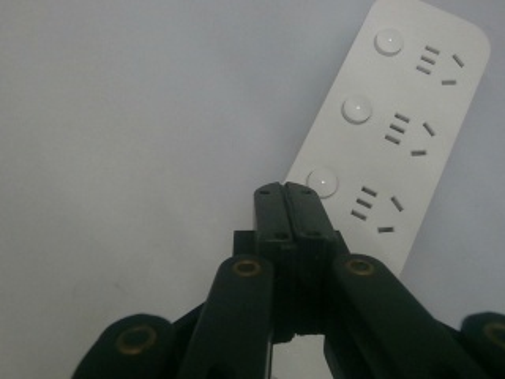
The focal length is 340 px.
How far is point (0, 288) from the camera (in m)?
0.19
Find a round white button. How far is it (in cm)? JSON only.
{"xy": [389, 43], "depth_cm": 17.9}
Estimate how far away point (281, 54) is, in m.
0.21
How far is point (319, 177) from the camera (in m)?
0.17
